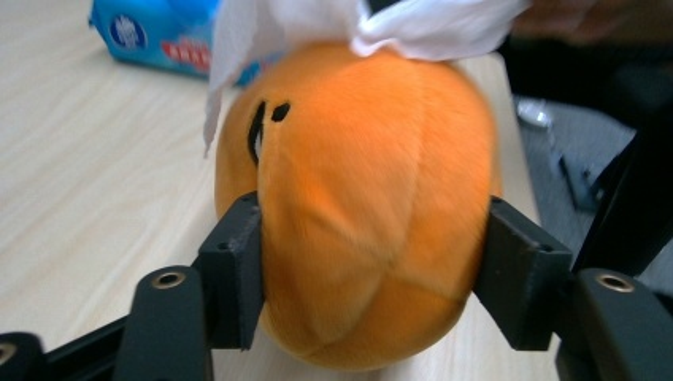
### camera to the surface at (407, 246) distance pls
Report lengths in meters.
0.076 m

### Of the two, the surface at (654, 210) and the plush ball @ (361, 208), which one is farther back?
the surface at (654, 210)

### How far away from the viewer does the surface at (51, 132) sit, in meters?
0.240 m

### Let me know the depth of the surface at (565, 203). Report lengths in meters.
1.127 m

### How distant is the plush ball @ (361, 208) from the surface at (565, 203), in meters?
1.297 m

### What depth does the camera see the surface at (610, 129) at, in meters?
1.460 m

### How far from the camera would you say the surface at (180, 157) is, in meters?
0.233 m

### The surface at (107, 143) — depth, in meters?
0.237 m

